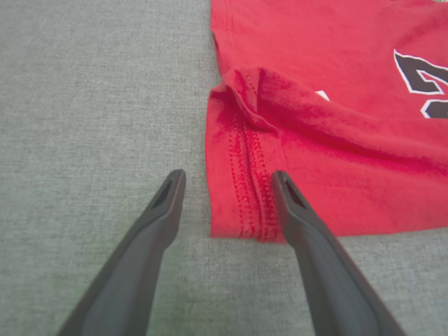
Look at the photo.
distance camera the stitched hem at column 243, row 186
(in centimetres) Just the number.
11.1
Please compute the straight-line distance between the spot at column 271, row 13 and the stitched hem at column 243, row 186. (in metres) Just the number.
0.164
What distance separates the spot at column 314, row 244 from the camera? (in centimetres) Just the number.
6.8
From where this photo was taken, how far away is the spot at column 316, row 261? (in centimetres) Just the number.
6.4
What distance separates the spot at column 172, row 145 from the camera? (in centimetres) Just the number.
12.3
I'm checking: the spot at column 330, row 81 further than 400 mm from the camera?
no
